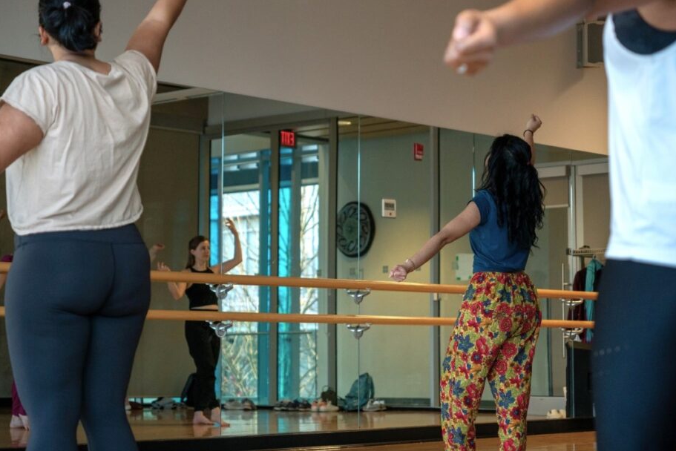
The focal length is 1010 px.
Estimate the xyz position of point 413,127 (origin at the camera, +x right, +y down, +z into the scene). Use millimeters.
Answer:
(571, -736, 7575)

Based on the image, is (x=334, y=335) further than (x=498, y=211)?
Yes

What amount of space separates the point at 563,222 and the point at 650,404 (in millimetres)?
7756

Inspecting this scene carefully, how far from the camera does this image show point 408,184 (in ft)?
26.9

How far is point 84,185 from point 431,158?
6.13m

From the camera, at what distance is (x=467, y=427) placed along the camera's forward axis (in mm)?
3776

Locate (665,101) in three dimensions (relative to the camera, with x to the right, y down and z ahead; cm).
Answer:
(41, -16, 126)

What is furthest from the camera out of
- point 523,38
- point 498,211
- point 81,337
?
point 498,211

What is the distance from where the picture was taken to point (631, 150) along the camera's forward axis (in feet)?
4.28

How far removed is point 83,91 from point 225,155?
4663 mm

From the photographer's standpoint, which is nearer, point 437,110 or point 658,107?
point 658,107

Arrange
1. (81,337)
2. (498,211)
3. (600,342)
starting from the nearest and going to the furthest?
(600,342) < (81,337) < (498,211)

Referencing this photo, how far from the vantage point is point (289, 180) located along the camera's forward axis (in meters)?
8.03

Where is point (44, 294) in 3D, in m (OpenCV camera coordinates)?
(-0.62, 0.15, 2.13)

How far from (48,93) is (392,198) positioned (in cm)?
594

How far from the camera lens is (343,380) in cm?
782

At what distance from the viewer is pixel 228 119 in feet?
21.6

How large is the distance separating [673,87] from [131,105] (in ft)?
4.62

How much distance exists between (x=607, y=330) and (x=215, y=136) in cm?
552

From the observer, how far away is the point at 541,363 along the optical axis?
8.85 m

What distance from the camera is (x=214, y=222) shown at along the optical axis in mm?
6859

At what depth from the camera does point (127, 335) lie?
2247mm

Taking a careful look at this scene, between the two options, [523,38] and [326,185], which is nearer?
[523,38]
